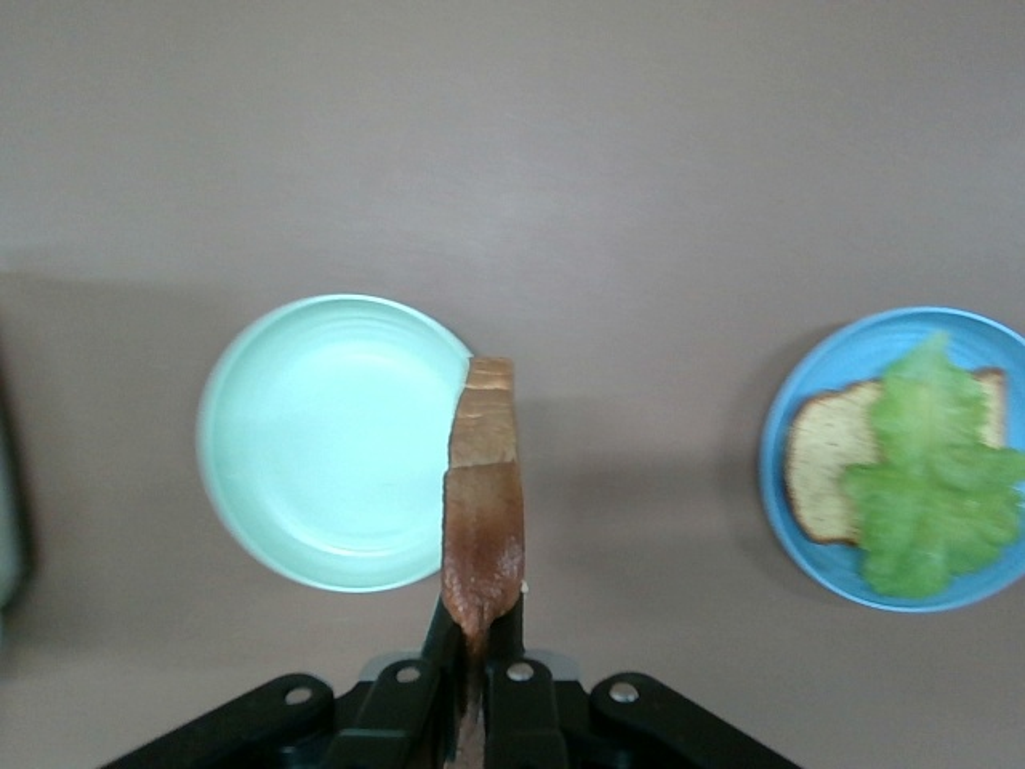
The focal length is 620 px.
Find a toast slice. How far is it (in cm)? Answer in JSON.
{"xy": [830, 436], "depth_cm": 39.7}
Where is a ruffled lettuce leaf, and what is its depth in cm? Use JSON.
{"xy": [937, 505], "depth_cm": 39.0}
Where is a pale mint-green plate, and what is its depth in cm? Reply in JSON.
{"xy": [329, 404], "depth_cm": 42.2}
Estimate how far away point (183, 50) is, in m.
0.41
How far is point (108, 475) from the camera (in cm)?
44.0
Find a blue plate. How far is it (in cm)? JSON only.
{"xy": [862, 348], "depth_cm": 39.8}
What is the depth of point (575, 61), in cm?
39.7
